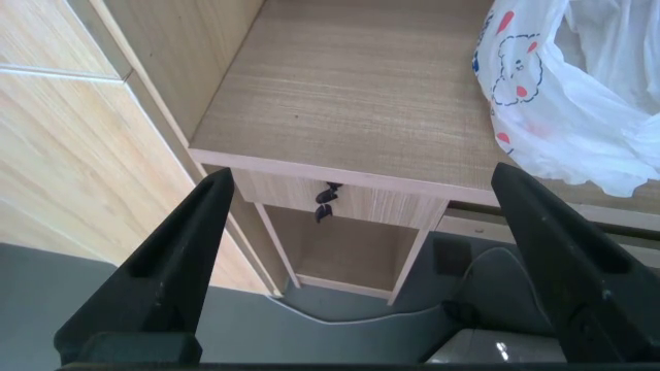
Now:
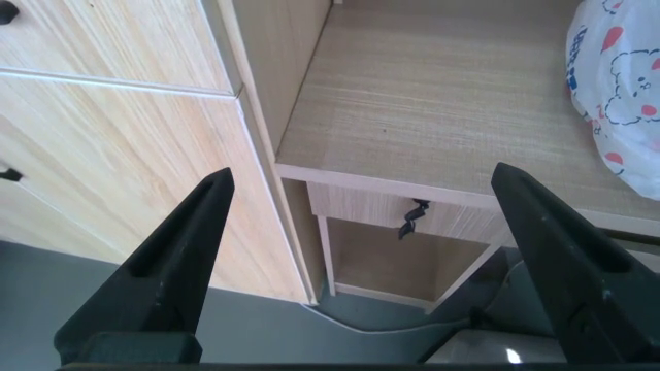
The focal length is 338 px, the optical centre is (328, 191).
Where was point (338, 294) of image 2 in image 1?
[303, 286]
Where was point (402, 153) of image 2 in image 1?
[310, 137]
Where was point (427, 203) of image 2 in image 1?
[338, 186]
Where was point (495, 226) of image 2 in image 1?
[410, 209]
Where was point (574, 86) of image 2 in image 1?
[477, 68]
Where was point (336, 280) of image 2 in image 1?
[297, 272]
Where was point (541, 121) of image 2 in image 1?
[449, 105]
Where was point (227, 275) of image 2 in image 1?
hidden
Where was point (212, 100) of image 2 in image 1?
[105, 85]
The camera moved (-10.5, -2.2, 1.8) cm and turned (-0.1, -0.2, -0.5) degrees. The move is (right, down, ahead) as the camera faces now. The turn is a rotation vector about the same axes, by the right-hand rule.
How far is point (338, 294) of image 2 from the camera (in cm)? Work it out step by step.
In image 1: (303, 286)
Lens distortion: small
Corrected for the turn = (303, 286) rotated by (0.1, 0.2, 0.5) degrees = (303, 285)
Shift in x = 303 - 338 = -35 px
Pixels from centre = 303 - 328 = -25 px
Depth = (focal length · move right - pixels from centre · move ahead) / shift = (338 · (-10.5) - (-25) · 1.8) / (-35) = (-3549 - (-45)) / (-35) = -3504 / (-35) = 100.1 cm
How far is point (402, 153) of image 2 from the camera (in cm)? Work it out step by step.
In image 1: (310, 137)
Lens distortion: small
Corrected for the turn = (310, 137) rotated by (0.1, 0.2, 0.5) degrees = (312, 136)
Shift in x = 312 - 402 = -90 px
Pixels from centre = 312 - 328 = -16 px
Depth = (focal length · move right - pixels from centre · move ahead) / shift = (338 · (-10.5) - (-16) · 1.8) / (-90) = (-3549 - (-28.8)) / (-90) = -3520.2 / (-90) = 39.1 cm
